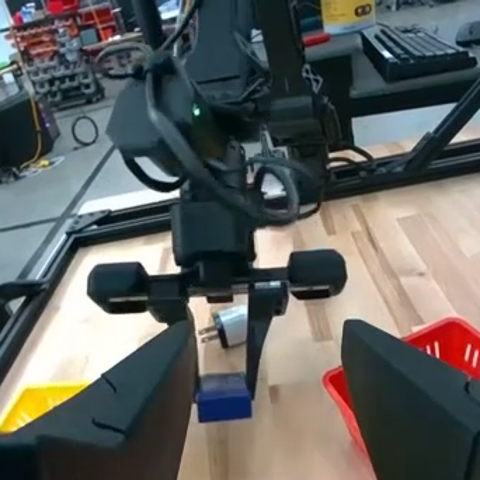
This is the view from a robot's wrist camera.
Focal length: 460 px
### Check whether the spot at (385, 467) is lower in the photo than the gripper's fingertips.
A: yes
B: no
A

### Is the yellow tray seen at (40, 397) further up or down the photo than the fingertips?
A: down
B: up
A

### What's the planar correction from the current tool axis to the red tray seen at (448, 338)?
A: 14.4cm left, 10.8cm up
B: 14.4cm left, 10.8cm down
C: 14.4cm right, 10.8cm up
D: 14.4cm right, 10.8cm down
D

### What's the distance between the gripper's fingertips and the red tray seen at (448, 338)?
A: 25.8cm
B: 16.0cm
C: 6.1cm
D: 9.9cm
A

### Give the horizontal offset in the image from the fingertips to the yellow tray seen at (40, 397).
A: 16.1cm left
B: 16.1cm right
A

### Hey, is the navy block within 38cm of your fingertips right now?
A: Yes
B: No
A

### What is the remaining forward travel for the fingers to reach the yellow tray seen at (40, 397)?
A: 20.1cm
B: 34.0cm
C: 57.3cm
A

